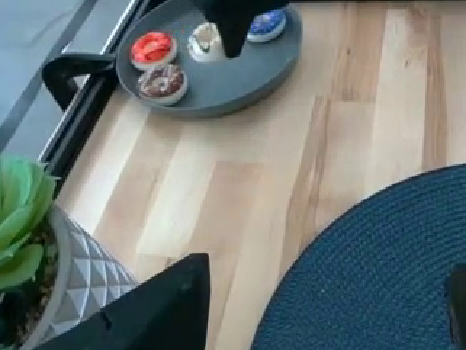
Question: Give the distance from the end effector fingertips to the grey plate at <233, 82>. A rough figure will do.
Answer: About 38 centimeters.

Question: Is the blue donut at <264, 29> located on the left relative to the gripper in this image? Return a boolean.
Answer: true

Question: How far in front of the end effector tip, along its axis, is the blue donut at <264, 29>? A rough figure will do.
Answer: 42 centimeters more.

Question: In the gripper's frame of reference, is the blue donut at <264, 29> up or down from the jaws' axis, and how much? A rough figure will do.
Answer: Move 5 centimeters up.

